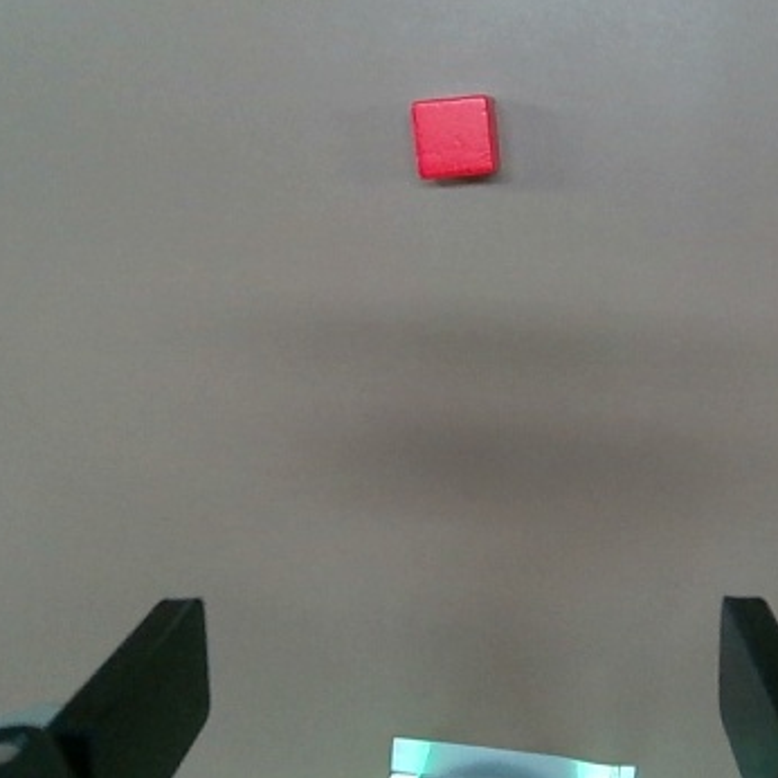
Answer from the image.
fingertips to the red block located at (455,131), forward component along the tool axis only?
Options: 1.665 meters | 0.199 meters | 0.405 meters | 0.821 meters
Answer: 0.405 meters
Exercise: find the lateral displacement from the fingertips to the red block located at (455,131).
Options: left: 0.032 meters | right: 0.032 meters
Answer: left: 0.032 meters
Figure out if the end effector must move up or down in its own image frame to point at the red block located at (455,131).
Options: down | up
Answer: up
